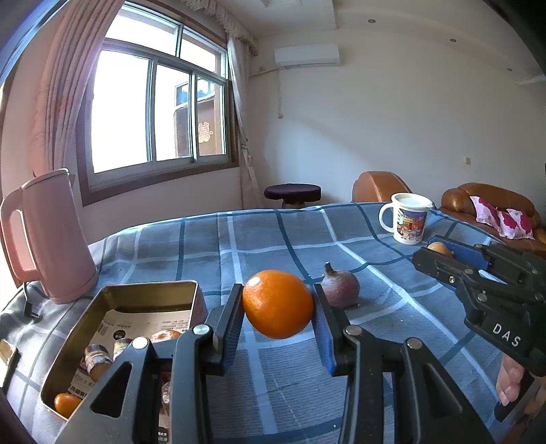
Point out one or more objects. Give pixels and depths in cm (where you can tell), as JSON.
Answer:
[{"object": "dark stool", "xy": [293, 193], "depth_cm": 208.5}, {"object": "open metal tin", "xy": [143, 290], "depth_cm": 22.3}, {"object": "purple-brown fruit", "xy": [340, 288], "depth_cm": 22.7}, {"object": "small orange", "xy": [66, 403]}, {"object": "brown sofa", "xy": [491, 205]}, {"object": "pink kettle", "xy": [51, 239]}]

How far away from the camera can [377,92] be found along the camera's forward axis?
71.86 inches

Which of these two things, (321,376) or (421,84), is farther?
(421,84)

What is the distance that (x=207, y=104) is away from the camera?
183.3cm

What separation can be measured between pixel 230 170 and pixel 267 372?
2.289 meters

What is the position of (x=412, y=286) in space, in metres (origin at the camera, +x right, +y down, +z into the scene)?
(0.204, 0.076, 0.256)

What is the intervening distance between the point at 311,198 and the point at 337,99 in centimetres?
127.3

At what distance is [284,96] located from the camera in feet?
7.159

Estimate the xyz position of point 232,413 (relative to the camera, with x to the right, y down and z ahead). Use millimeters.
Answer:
(-34, 142, 120)

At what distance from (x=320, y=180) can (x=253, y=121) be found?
3.766 feet

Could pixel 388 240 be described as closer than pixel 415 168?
Yes

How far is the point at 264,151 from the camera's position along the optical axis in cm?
252.8

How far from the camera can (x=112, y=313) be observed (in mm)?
210

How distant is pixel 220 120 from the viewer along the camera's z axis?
206.6cm

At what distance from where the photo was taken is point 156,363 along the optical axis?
0.060 meters

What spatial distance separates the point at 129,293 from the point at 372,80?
281.8 centimetres

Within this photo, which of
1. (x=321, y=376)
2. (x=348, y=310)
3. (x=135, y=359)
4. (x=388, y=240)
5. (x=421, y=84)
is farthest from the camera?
(x=421, y=84)

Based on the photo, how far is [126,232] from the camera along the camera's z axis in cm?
38.4
